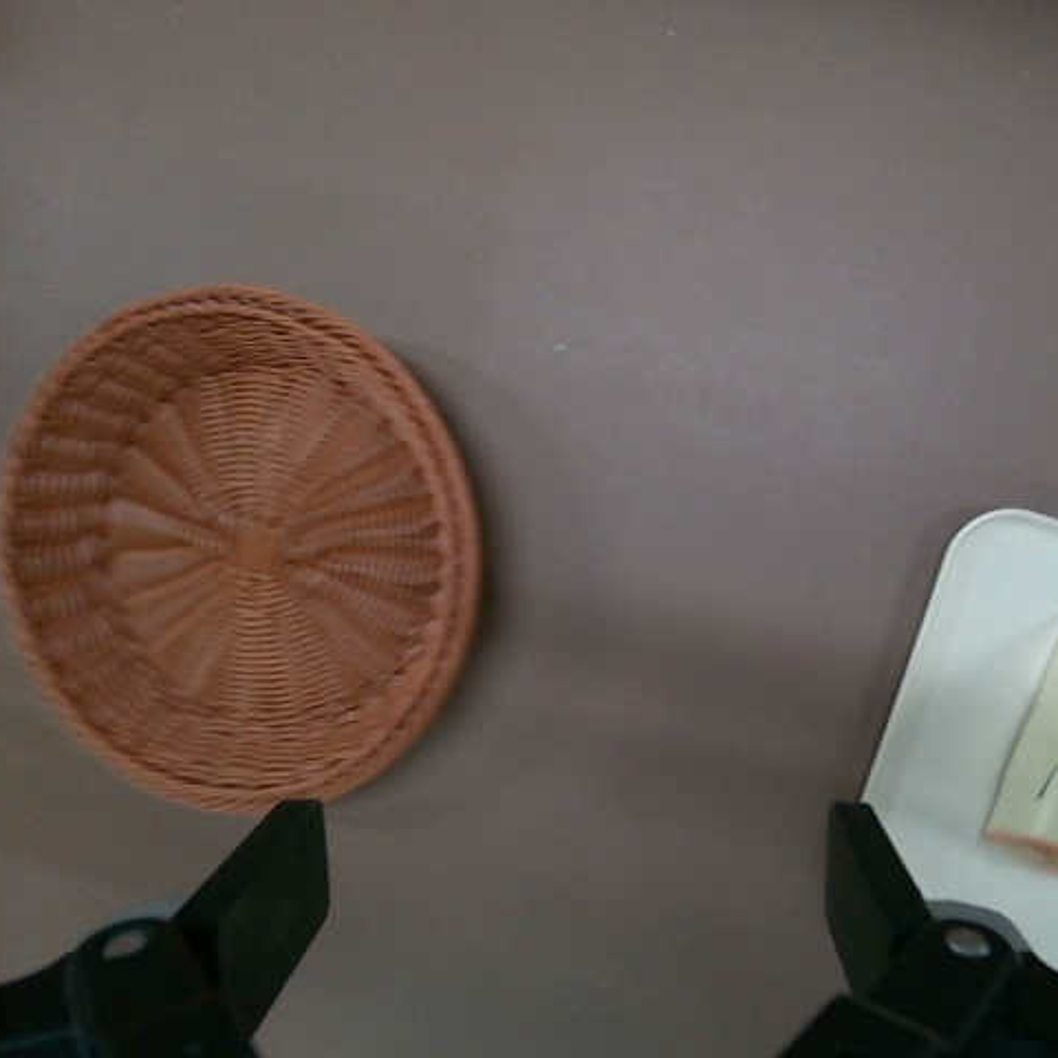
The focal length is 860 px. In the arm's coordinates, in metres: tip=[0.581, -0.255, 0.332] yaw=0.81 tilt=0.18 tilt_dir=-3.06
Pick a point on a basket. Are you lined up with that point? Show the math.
Basket: pixel (241, 530)
Where the gripper would land: (703, 605)
Error right in the picture ≈ -0.275 m
Error up in the picture ≈ 0.046 m
Picture right, in the arm's axes = (cos(yaw), sin(yaw)) = (cos(0.81), sin(0.81)) = (0.689, 0.724)
Picture up, in the arm's axes = (-sin(yaw), cos(yaw)) = (-0.724, 0.689)
Move = error right · picture right + error up · picture up = -0.275 · (0.689, 0.724) + 0.046 · (-0.724, 0.689) = (-0.223, -0.167) m
Goal = tip + move = (0.581, -0.255) + (-0.223, -0.167) = (0.358, -0.422) m
Length of the move = √((-0.223)² + (-0.167)²) = 0.279 m
Lined up (within 0.02 m)? 0.279 ≥ 0.02, so no
